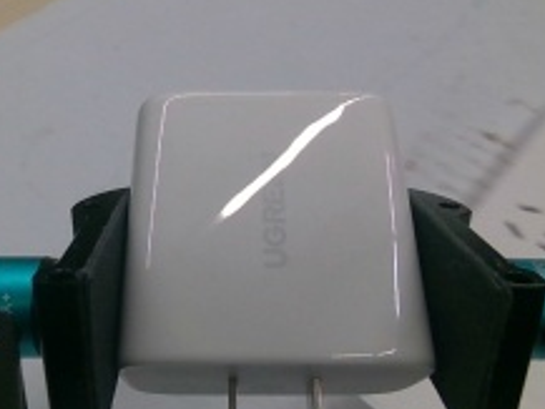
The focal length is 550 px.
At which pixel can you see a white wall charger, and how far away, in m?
[267,247], 0.090 m

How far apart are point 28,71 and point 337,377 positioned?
27.7 centimetres

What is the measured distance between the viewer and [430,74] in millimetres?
313

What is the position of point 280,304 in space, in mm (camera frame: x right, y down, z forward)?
(1, 16, 86)

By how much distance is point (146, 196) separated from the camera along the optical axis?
94 mm

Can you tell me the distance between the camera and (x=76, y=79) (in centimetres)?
29.5

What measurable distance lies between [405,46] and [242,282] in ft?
0.90

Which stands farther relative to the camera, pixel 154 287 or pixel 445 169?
pixel 445 169

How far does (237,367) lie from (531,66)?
0.981 ft

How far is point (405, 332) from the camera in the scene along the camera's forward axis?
0.09 meters

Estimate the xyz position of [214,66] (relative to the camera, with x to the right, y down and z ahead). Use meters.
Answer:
(-0.033, -0.077, 0.307)

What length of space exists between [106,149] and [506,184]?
0.18 meters

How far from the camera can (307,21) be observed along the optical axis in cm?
33.6

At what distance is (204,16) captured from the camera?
1.095 feet

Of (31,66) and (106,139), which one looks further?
(31,66)

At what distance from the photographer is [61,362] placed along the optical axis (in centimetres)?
7.3

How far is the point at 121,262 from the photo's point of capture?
0.296 ft

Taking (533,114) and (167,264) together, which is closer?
(167,264)
